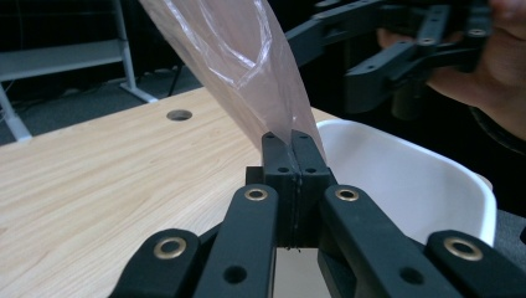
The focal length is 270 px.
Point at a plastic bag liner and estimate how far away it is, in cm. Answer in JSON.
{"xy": [223, 34], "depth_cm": 10.7}
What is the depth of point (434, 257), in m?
0.06
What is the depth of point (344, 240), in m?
0.06
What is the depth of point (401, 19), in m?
0.18
